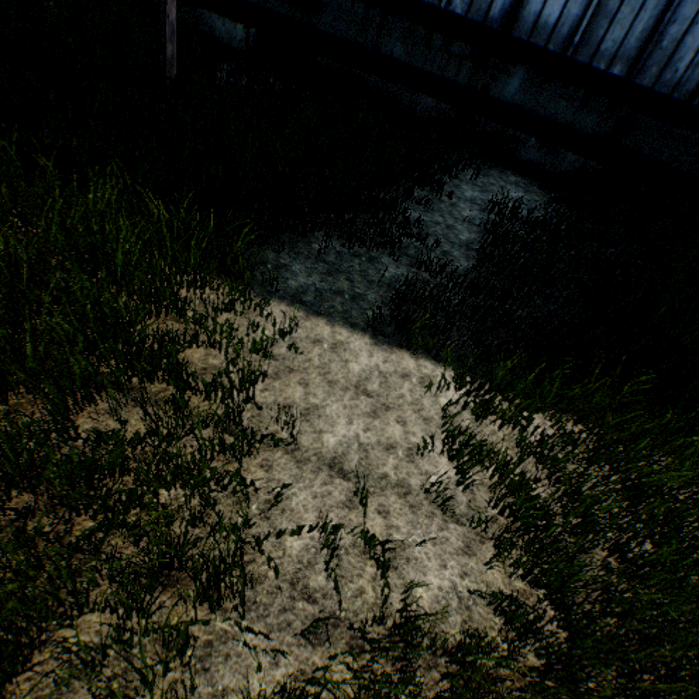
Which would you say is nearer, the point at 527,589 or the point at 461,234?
the point at 527,589

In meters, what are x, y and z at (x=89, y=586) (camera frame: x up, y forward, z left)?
(-1.36, 2.42, 1.49)

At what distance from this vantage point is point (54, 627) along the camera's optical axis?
7.64 feet

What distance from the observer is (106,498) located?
8.65ft

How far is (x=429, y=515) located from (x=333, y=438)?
1.01 meters

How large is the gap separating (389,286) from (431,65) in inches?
310

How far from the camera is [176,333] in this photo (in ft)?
12.9

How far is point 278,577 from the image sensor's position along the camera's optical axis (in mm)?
2739

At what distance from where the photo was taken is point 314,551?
310 cm

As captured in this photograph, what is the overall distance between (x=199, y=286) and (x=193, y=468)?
7.51 ft

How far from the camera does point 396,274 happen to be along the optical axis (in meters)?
6.25

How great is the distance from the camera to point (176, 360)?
12.5 ft

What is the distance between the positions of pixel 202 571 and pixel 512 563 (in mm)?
2323

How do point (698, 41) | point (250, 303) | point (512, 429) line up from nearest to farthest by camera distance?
point (512, 429) < point (250, 303) < point (698, 41)

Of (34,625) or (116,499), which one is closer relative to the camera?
(34,625)

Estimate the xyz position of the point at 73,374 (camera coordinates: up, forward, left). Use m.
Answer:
(-0.19, 3.25, 2.05)

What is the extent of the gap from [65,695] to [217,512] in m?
1.22

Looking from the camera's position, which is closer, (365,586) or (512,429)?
(365,586)

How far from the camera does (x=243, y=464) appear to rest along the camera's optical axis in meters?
3.44

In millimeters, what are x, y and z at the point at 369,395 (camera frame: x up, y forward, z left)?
(-458, 4411, -195)

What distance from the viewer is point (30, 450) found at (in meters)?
2.67

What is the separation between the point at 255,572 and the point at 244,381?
1493mm

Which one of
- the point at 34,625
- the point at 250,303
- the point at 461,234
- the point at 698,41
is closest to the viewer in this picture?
the point at 34,625
